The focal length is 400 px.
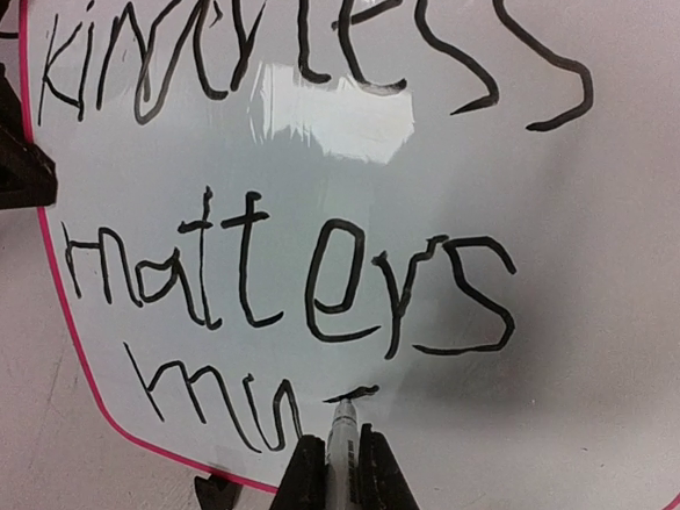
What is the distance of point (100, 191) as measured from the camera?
0.15 m

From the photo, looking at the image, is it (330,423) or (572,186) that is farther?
(330,423)

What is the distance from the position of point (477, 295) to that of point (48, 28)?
20.7cm

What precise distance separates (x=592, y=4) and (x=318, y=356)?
0.15 meters

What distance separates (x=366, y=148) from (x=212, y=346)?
10.6cm

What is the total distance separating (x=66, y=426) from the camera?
24.6 centimetres

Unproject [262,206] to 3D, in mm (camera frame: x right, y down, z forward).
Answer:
(-26, -16, 132)

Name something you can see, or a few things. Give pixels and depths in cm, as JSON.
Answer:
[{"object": "whiteboard", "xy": [603, 203], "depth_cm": 10.2}]

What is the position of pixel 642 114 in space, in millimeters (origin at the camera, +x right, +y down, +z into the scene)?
(87, -40, 88)

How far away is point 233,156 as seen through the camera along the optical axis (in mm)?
127

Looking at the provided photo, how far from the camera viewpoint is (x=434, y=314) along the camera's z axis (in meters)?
0.13

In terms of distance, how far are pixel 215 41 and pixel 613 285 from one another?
15.3cm

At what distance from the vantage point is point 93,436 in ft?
0.79

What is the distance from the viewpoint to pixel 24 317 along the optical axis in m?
0.31

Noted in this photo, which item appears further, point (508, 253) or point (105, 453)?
point (105, 453)

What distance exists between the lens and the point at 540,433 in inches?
5.49

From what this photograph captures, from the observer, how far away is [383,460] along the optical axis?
0.08 metres

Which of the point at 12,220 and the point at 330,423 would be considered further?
the point at 12,220
